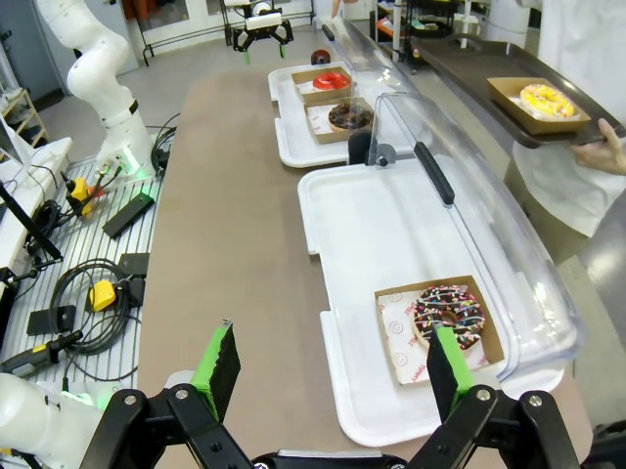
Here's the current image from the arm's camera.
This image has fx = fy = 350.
Of pixel 556,105 and the rack at 32,124, the one nearer the lens is pixel 556,105.
In camera coordinates, pixel 67,236 has a depth of 82 centimetres.
In the depth comparison of pixel 26,83 and pixel 395,425, the closer one is pixel 395,425.
Comparing pixel 188,310 with pixel 236,231, the nearer to the camera is pixel 188,310.
From the viewpoint of this photo, pixel 279,20 is 70 centimetres away.
The rack at 32,124 lies at a distance from pixel 395,425 of about 404 centimetres.
